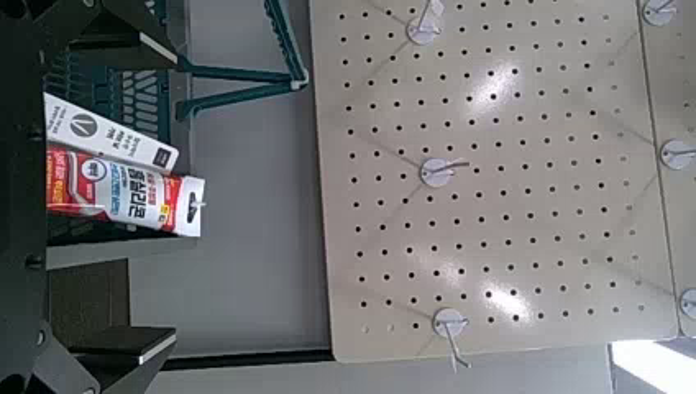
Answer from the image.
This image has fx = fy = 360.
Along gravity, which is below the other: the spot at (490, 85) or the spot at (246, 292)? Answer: spot at (246, 292)
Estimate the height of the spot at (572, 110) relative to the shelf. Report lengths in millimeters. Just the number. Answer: 35
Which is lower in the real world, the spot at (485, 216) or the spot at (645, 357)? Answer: spot at (645, 357)
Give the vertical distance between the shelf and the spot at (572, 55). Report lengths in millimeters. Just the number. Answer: 35
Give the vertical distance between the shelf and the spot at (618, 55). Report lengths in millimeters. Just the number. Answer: 36
